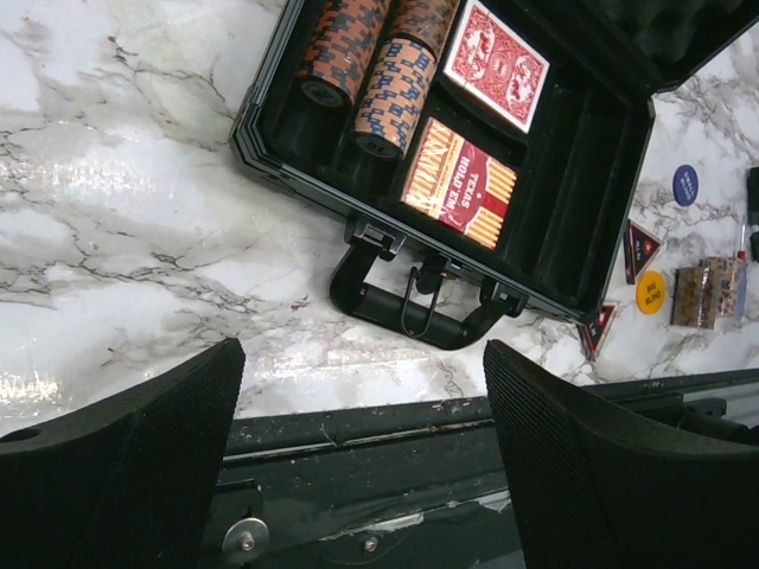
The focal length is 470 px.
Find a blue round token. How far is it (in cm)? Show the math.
Location: (686, 178)
Edges: (685, 165), (685, 205)
Size in pixels = 205 - 165 = 40 px
True size ≈ 4.6 cm
Depth = focal length * true size / size in pixels = 470 * 4.6 / 40 = 54.0 cm
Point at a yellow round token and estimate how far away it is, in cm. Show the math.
Location: (652, 287)
Edges: (651, 272), (651, 313)
Size in pixels = 313 - 272 = 41 px
True size ≈ 4.6 cm
Depth = focal length * true size / size in pixels = 470 * 4.6 / 41 = 52.7 cm
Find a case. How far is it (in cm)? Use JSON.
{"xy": [614, 52], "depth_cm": 37.7}
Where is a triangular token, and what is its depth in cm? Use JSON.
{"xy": [642, 245], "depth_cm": 49.5}
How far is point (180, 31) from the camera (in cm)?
27.0
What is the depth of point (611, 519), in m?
0.07
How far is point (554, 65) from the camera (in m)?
0.39
